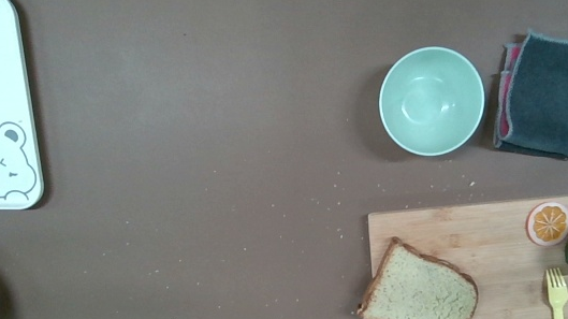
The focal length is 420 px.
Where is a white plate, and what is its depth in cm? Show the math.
Pixel: (16, 186)
Opposite edges: (16, 13), (16, 208)
Span in pixels = 208 - 13 = 195 px
Physical span ≈ 24.2 cm
Depth = focal length · physical span / span in pixels = 420 · 24.2 / 195 = 52.1 cm
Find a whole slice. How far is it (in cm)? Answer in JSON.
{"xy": [420, 295], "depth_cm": 54.3}
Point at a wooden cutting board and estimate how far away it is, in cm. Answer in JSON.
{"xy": [481, 237], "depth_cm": 54.5}
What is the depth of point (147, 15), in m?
0.505
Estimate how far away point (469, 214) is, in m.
0.539
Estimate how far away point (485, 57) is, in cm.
51.4
